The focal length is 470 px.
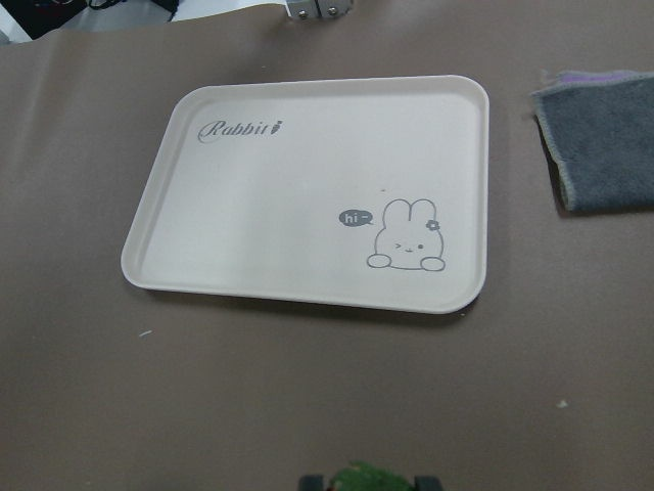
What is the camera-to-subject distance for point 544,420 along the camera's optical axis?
0.300 m

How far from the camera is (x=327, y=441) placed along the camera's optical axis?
325mm

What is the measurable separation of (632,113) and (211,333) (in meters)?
0.376

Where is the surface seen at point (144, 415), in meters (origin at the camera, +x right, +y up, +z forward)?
(-0.141, -0.132, 0.363)

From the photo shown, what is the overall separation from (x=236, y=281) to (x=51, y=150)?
0.294 meters

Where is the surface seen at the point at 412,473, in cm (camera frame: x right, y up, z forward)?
(5.4, -14.8, 30.5)

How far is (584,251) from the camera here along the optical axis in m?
0.341

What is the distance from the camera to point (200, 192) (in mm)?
444

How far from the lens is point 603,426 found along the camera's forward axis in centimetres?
29.2

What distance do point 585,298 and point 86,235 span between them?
17.05 inches

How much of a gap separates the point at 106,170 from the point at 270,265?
0.734 feet

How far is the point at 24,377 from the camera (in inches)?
15.83

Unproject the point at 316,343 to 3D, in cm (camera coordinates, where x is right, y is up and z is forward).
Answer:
(-0.9, -7.5, 35.7)

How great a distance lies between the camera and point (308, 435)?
0.330 metres

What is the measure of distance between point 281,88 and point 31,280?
0.993 feet

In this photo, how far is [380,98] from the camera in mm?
443

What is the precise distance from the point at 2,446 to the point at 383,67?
46.8cm

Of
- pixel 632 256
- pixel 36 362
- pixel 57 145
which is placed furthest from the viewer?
pixel 57 145

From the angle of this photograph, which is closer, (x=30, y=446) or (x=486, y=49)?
(x=30, y=446)

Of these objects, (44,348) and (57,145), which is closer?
(44,348)

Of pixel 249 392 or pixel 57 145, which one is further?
pixel 57 145

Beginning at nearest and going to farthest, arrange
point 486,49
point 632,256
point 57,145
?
point 632,256 → point 486,49 → point 57,145

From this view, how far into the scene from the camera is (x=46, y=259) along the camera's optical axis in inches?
17.86
